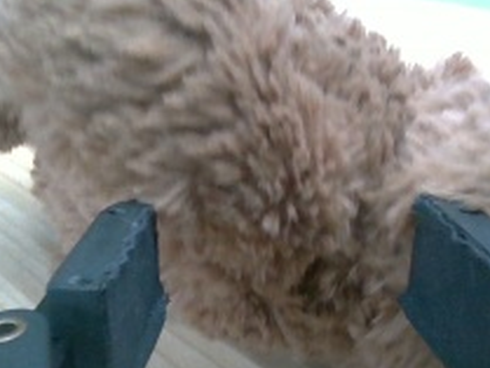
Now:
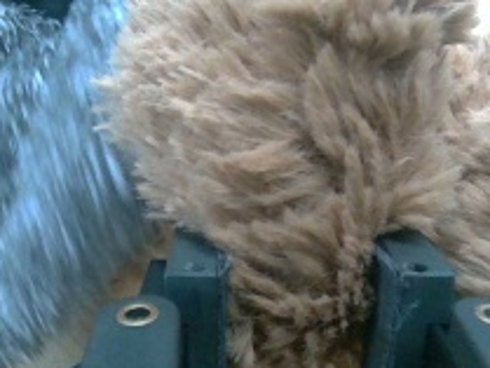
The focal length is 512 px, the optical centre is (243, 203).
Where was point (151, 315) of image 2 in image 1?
on the gripper
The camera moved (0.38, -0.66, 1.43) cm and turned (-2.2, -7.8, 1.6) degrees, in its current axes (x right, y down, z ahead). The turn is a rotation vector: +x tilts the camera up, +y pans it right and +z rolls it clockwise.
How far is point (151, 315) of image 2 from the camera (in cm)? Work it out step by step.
Same point in image 1: it moves with the camera, so can't triangulate
Depth by eye ≈ 7.0 cm
